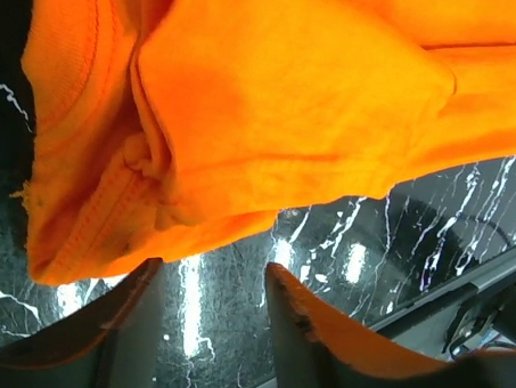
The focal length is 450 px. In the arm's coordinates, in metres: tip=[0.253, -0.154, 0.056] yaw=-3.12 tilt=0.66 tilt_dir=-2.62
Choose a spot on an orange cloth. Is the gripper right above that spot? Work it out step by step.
Orange cloth: at (224, 81)
Where the gripper would land: (178, 235)
Offset right in the image ≈ 0.019 m
Offset up in the image ≈ 0.055 m
Image right, in the arm's axes = (cos(yaw), sin(yaw)) = (cos(-3.12), sin(-3.12)) = (-1.000, -0.022)
Image up, in the arm's axes = (-sin(yaw), cos(yaw)) = (0.022, -1.000)
Move = offset right · image right + offset up · image up = 0.019 · (-1.000, -0.022) + 0.055 · (0.022, -1.000) = (-0.018, -0.055) m
Goal = tip + move = (0.253, -0.154) + (-0.018, -0.055) = (0.235, -0.209) m
Distance to move = √((-0.018)² + (-0.055)²) = 0.058 m
Lined up (within 0.02 m)? 0.058 ≥ 0.02, so no
